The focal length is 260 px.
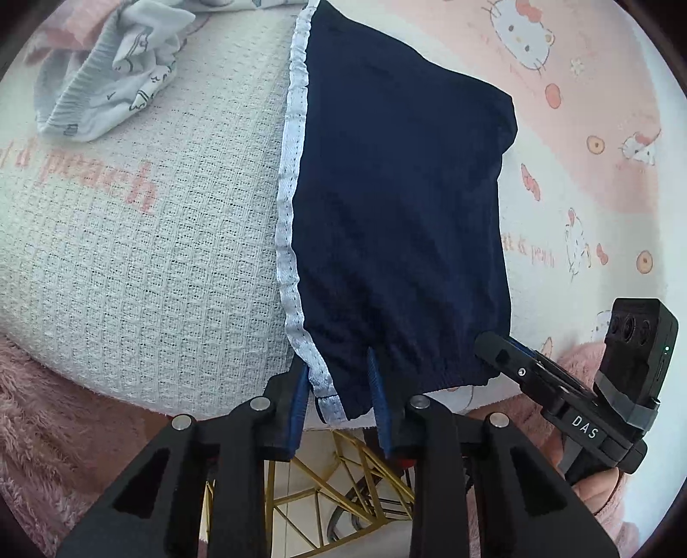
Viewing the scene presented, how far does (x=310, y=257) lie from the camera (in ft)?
0.420

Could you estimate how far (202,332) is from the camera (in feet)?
0.381

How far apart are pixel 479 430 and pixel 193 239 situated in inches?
5.71

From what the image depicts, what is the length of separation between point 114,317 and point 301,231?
0.348ft

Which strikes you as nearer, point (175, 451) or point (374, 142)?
point (175, 451)

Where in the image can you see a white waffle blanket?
(150, 279)

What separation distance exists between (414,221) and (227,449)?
0.473 feet

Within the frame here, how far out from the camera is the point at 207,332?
0.117 meters

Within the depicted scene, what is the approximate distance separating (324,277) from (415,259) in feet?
0.185

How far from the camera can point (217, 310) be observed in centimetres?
12.0

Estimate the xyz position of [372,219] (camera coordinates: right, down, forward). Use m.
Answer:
(0.018, -0.038, 0.142)

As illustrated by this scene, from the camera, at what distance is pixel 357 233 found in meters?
0.140

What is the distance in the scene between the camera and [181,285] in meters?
0.111

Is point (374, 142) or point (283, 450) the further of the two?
point (374, 142)

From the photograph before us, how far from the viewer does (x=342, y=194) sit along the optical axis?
136 millimetres

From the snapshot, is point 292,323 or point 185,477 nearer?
point 185,477

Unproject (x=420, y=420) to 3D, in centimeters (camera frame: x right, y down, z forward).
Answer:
(2.5, 4.2, 7.4)

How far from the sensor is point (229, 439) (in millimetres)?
65
